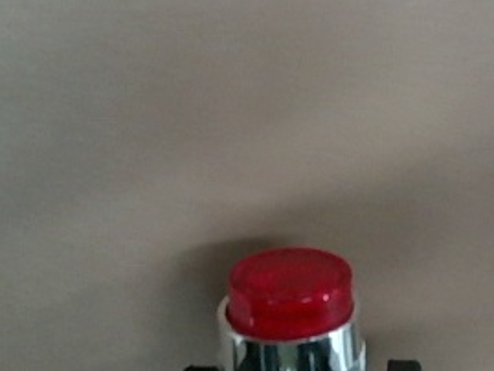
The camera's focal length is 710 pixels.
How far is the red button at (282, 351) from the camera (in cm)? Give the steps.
True span ≈ 2.7 cm
Endpoints: (220, 353), (365, 349)
Span in pixels = √((365 − 220)² + (353 − 349)²) = 145 px
Depth = focal length × true span / span in pixels = 710 × 2.7 / 145 = 13.2 cm
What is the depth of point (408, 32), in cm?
14.5
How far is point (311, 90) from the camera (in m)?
0.146
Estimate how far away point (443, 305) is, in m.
0.166
